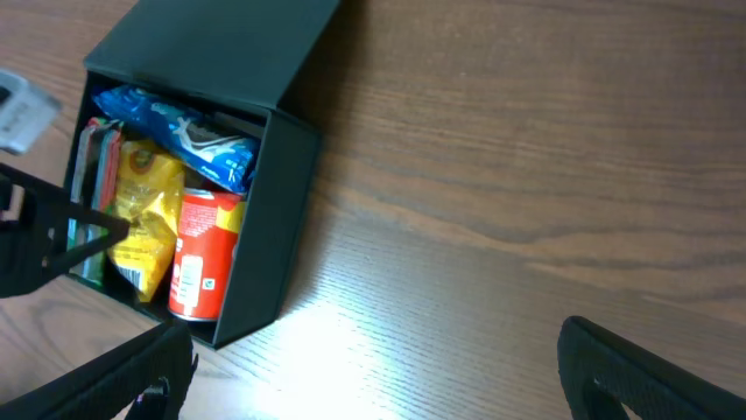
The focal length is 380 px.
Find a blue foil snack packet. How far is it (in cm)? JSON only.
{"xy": [208, 145], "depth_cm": 27.8}
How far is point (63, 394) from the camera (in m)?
0.063
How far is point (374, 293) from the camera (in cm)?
31.8
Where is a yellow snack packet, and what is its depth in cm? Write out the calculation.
Position in the image: (152, 170)
Edge pixels: (137, 287), (154, 145)
Apparent size = √((154 − 137)² + (287 − 145)²) = 143 px
True size ≈ 11.9 cm
Distance from the camera = focal length × true size / apparent size = 380 × 11.9 / 143 = 31.6 cm
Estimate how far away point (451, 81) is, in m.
0.301
